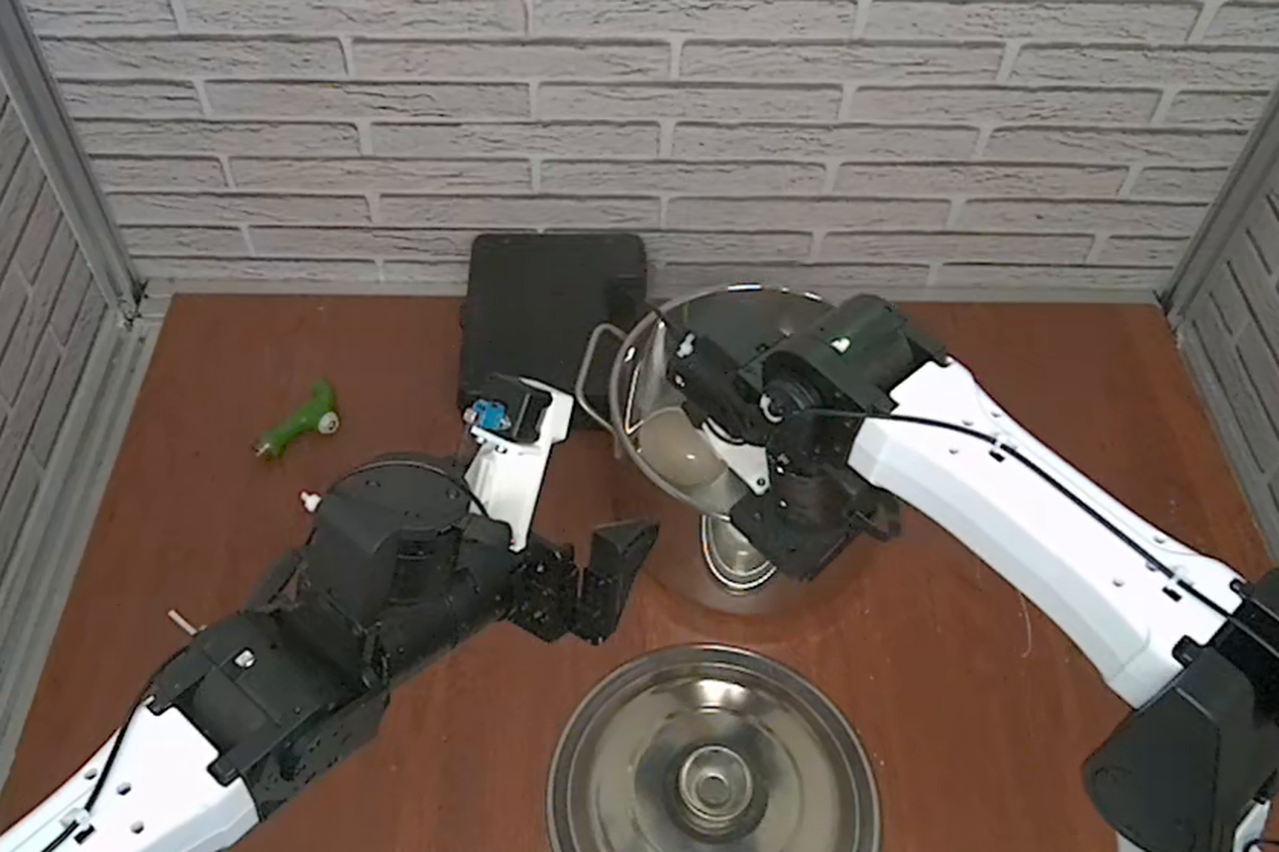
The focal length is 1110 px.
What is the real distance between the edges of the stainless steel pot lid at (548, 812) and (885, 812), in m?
0.265
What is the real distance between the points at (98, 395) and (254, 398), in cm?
19.4
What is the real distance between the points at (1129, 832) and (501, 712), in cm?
52.3
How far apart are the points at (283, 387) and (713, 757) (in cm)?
58.2
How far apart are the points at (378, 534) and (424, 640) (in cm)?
9.1
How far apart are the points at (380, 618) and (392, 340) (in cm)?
69.7
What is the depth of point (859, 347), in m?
0.569
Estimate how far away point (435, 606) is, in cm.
54.8
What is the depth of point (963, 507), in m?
0.539
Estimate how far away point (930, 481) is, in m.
0.544
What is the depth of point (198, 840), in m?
0.479
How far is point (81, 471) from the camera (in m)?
1.116
